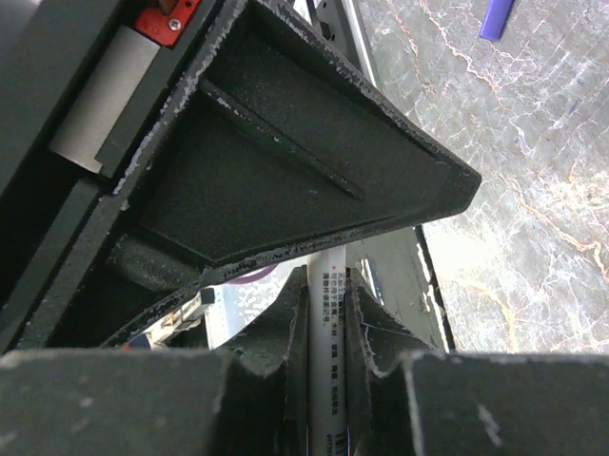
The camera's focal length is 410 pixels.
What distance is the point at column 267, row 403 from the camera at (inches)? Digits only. 2.0
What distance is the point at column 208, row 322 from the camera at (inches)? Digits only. 30.1
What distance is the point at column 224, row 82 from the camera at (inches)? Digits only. 3.8
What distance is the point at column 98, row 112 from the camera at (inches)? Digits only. 3.2
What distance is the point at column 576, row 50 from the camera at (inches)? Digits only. 8.1
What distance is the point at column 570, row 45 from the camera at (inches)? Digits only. 8.2
